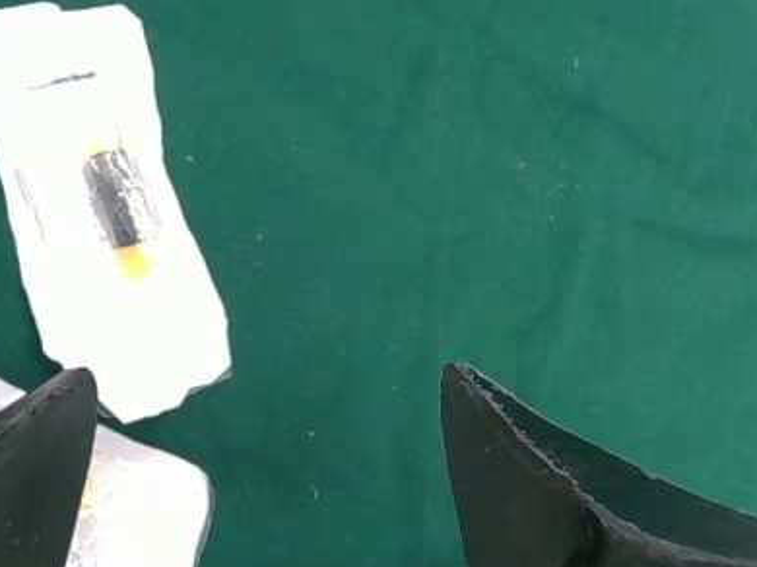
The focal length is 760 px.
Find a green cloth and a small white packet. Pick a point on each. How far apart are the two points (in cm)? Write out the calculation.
Green cloth: pixel (478, 28), depth ≈ 30.0 cm
Small white packet: pixel (119, 286), depth ≈ 20.8 cm
Difference in the image plane ≈ 15.5 cm
Depth difference = 30.0 − 20.8 = 9.2 cm
Distance = √(difference in the image plane² + depth difference²) = √(15.5² + 9.2²) = 18.0 cm
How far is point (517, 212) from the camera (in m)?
0.302
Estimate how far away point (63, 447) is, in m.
0.125
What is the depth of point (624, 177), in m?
0.344
